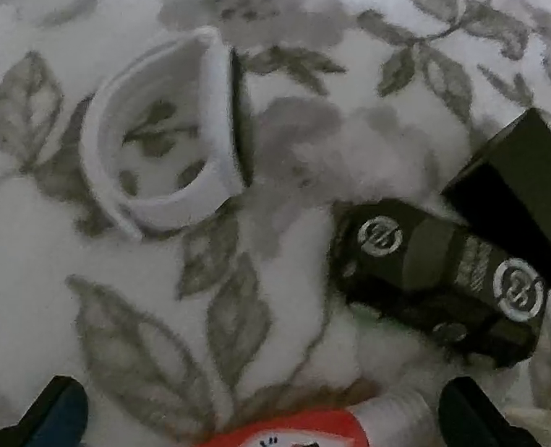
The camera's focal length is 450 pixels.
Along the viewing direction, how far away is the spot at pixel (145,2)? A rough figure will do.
151 mm, roughly.
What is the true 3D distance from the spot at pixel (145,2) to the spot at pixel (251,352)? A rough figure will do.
~133 mm
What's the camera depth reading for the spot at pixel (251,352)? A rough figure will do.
The spot at pixel (251,352) sits about 119 mm away.
